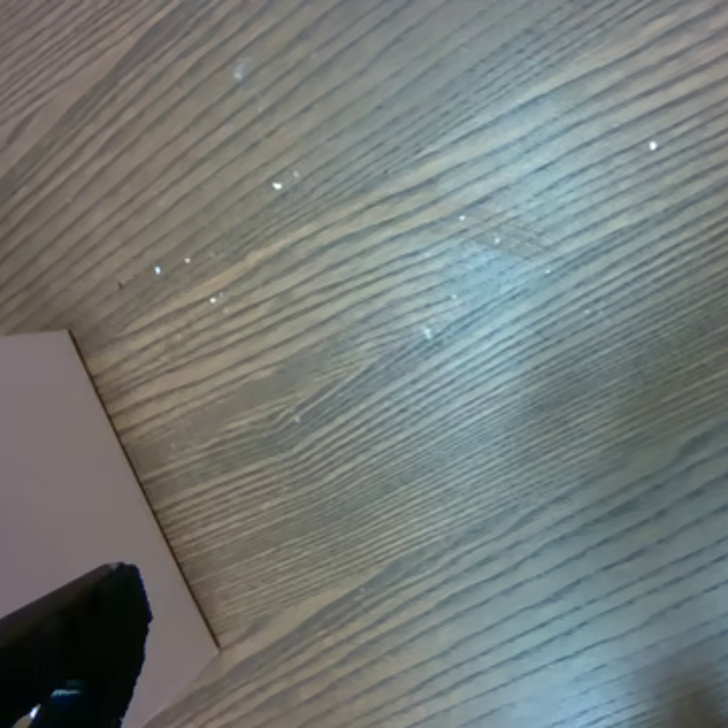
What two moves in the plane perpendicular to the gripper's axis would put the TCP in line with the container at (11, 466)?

Shift 0.186 meters to the left and 0.083 meters down.

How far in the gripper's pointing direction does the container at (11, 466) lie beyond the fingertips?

Estimated 0.158 meters.

